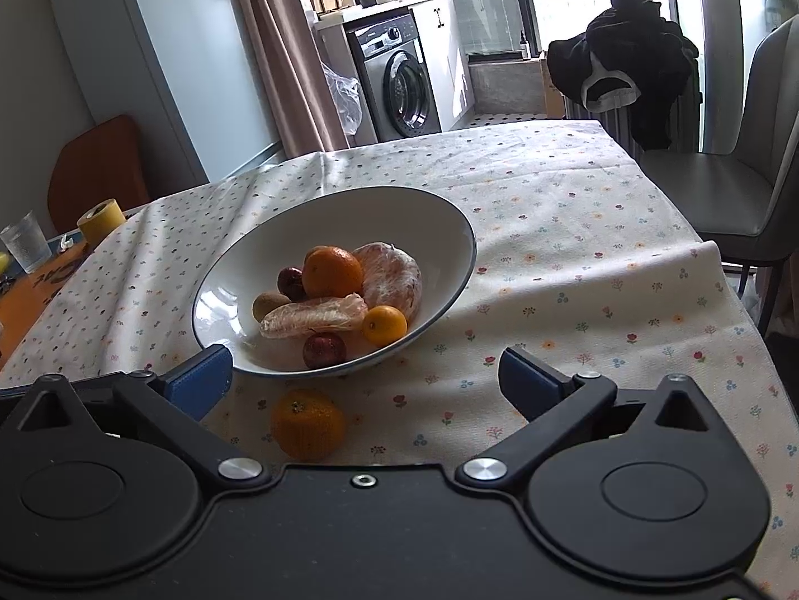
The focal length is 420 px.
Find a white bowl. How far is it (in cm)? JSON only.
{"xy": [418, 221], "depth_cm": 32.5}
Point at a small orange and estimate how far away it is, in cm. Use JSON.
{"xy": [384, 327], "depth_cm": 23.2}
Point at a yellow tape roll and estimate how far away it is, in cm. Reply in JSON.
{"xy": [104, 216], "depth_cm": 57.6}
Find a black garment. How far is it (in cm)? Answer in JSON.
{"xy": [629, 37], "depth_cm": 83.6}
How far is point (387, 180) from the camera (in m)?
0.468
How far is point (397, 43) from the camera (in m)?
1.834
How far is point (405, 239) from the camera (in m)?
0.329
